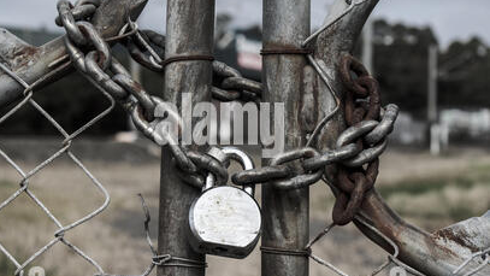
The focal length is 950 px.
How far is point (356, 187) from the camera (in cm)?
68.3
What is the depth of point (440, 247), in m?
0.711
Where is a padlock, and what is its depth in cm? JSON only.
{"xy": [225, 213], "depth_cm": 66.8}
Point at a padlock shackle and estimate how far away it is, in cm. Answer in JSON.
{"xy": [238, 159], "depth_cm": 71.0}
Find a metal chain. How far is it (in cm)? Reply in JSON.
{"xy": [130, 89], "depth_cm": 68.3}
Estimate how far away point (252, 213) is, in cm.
67.1
